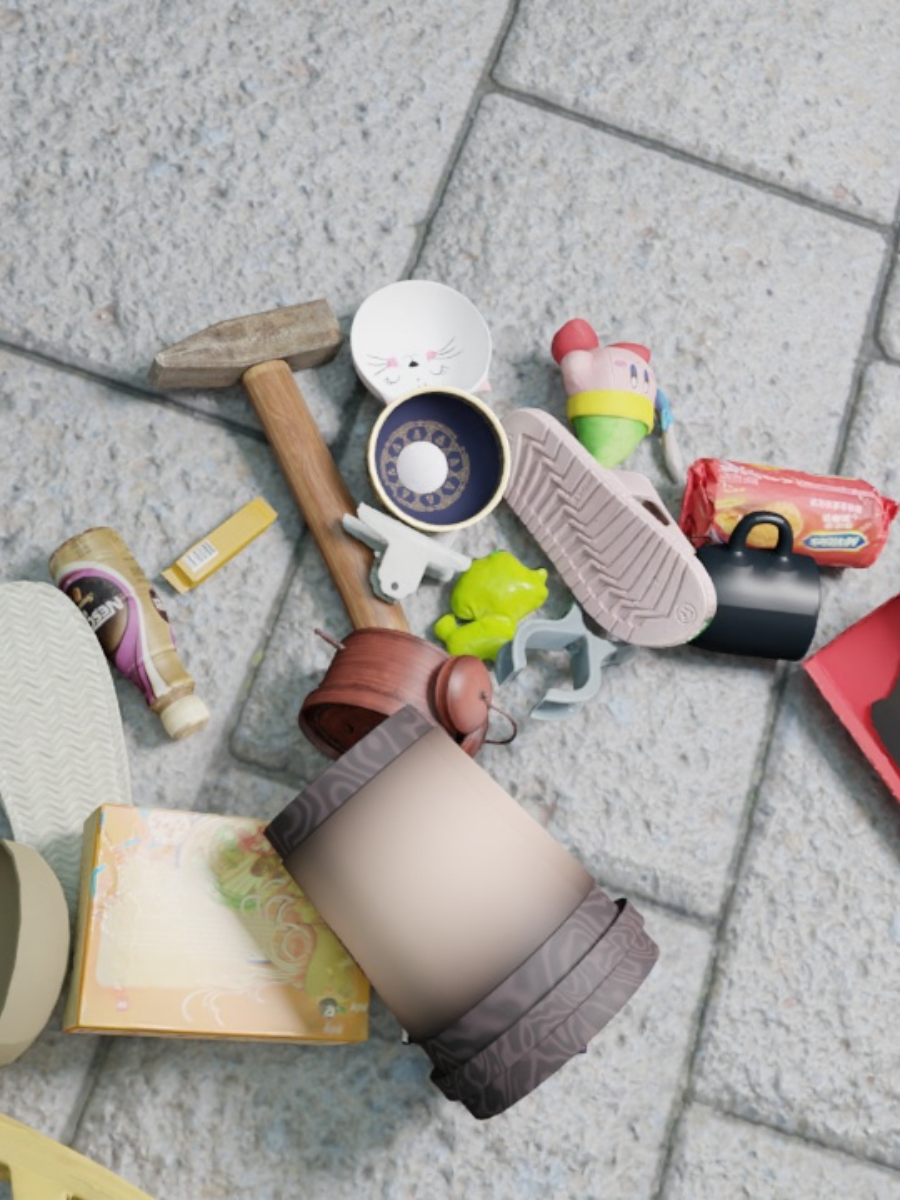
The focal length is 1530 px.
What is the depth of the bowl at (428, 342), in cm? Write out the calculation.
Edges: (349, 342), (492, 342)
Actual size across the view ≈ 11.6 cm
Apparent size = 492 - 349 = 143 px
Distance = focal length * actual size / apparent size = 1530 * 11.6 / 143 = 124.1 cm
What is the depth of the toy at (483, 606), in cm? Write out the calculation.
Edges: (525, 565), (450, 653)
Actual size across the view ≈ 9.0 cm
Apparent size = sqrt((525 - 450)^2 + (653 - 565)^2) = 116 px
Distance = focal length * actual size / apparent size = 1530 * 9.0 / 116 = 118.7 cm
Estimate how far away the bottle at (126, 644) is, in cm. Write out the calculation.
Edges: (72, 536), (201, 730)
Actual size across the view ≈ 17.1 cm
Apparent size = sqrt((201 - 72)^2 + (730 - 536)^2) = 233 px
Distance = focal length * actual size / apparent size = 1530 * 17.1 / 233 = 112.3 cm
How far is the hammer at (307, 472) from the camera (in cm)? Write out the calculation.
Edges: (282, 306), (356, 628)
Actual size across the view ≈ 25.7 cm
Apparent size = sqrt((356 - 282)^2 + (628 - 306)^2) = 330 px
Distance = focal length * actual size / apparent size = 1530 * 25.7 / 330 = 119.2 cm
